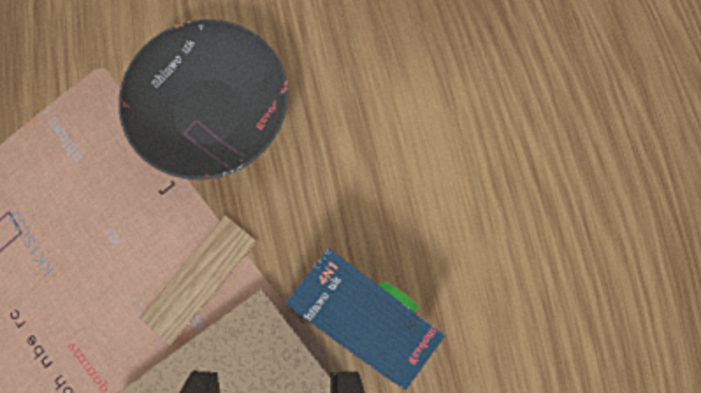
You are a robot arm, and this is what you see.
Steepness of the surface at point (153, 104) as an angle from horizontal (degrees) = 35
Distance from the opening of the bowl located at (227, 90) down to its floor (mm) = 34
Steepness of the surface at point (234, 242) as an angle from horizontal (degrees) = 0
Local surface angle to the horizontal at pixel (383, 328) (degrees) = 0
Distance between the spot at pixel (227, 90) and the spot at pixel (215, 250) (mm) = 126
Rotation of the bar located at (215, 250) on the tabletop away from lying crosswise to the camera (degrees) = 52
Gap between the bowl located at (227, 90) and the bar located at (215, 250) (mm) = 32
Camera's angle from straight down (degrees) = 13
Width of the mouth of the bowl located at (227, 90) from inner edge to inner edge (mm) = 121
